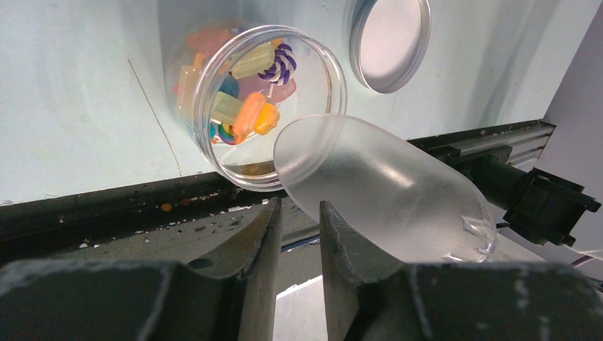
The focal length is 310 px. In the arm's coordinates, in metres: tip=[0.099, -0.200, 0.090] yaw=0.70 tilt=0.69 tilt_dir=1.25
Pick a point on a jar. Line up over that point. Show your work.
Jar: at (242, 161)
Spot straight below the gripper: (266, 179)
Offset right in the picture ≈ 0.008 m (measured parallel to the ground, though from here the point appears left of the landing spot)
Offset up in the picture ≈ -0.016 m (measured parallel to the ground, though from here the point appears above the landing spot)
Picture right, in the arm's axes = (cos(yaw), sin(yaw)) = (cos(0.70), sin(0.70)) = (0.765, 0.644)
Picture up, in the arm's axes = (-sin(yaw), cos(yaw)) = (-0.644, 0.765)
Move = offset right * picture right + offset up * picture up = 0.008 * (0.765, 0.644) + (-0.016) * (-0.644, 0.765) = (0.016, -0.007) m
Goal = tip + move = (0.099, -0.200) + (0.016, -0.007) = (0.115, -0.207) m
Length of the move = sqrt(0.016^2 + (-0.007)^2) = 0.017 m
Lined up already (within 0.02 m)? 0.017 < 0.02, so yes
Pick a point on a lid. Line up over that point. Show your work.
Lid: at (392, 21)
Spot straight below the gripper: (266, 179)
Offset right in the picture ≈ 0.151 m
Offset up in the picture ≈ 0.070 m
Picture right, in the arm's axes = (cos(yaw), sin(yaw)) = (cos(0.70), sin(0.70)) = (0.765, 0.644)
Picture up, in the arm's axes = (-sin(yaw), cos(yaw)) = (-0.644, 0.765)
Move = offset right * picture right + offset up * picture up = 0.151 * (0.765, 0.644) + 0.070 * (-0.644, 0.765) = (0.070, 0.151) m
Goal = tip + move = (0.099, -0.200) + (0.070, 0.151) = (0.169, -0.049) m
Length of the move = sqrt(0.070^2 + 0.151^2) = 0.166 m
Lined up already (within 0.02 m)? 0.166 >= 0.02, so no
